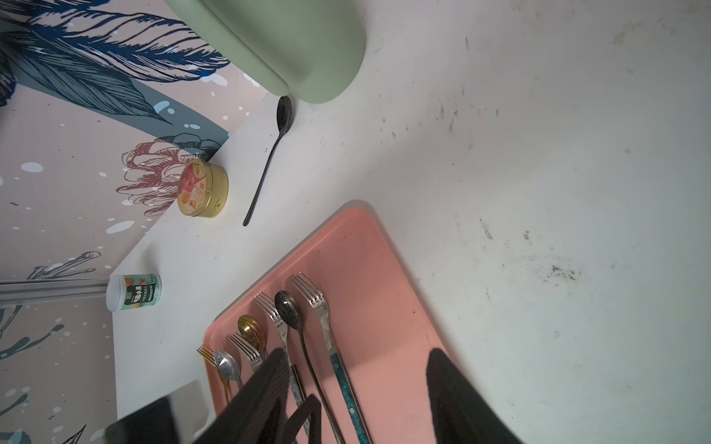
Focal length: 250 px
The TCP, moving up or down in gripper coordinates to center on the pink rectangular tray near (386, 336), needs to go 0.15 m down.
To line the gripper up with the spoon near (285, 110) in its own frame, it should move 0.11 m to the left and 0.06 m up.
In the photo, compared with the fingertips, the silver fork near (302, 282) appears higher.
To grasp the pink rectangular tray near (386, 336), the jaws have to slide right.
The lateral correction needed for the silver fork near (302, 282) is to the left.
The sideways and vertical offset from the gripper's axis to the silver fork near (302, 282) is 0.08 m to the left and 0.14 m down.
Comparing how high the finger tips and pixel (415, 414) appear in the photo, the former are higher.
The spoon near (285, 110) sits 0.39 m from the camera.
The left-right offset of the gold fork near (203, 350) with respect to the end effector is 0.26 m to the left.
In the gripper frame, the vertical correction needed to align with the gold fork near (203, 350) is 0.29 m down.
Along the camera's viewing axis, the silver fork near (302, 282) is 0.35 m out.
